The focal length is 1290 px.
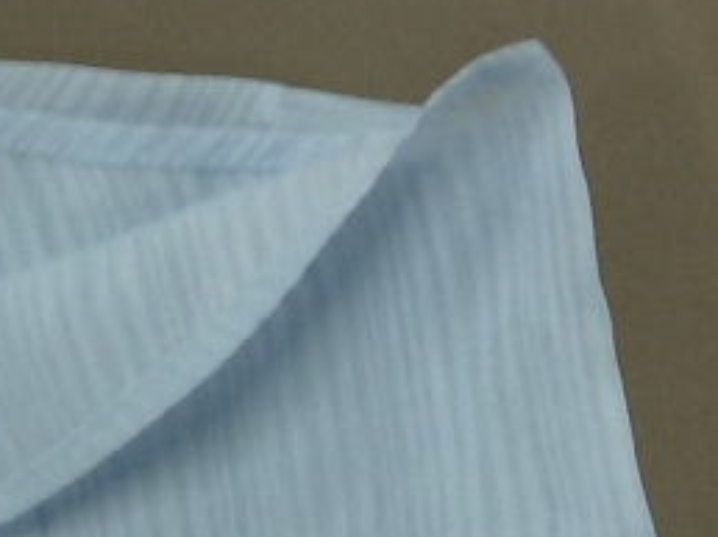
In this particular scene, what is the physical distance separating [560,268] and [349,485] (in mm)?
59

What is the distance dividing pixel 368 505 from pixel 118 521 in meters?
0.05

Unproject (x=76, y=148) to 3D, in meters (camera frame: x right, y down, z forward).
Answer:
(-0.057, -0.024, 0.260)

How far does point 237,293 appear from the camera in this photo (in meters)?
0.26

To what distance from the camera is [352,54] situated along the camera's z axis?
255 mm

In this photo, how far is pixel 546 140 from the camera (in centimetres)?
24.5

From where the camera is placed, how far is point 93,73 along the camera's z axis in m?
0.26

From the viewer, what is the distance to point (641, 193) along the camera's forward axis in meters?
0.25

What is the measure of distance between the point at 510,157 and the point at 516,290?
0.084ft

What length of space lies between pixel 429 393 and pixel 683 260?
2.17 inches

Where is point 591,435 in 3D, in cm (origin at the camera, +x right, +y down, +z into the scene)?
(4.4, 3.1, 24.6)

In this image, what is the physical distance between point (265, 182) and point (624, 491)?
91 mm

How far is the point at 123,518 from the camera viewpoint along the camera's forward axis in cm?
26.1

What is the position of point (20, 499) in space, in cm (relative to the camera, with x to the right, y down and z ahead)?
(-6.8, 4.6, 26.3)

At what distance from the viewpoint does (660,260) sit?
24.9 cm

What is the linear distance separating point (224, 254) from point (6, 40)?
64 millimetres

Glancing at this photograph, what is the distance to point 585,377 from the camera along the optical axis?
0.801 ft

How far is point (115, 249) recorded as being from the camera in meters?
0.26
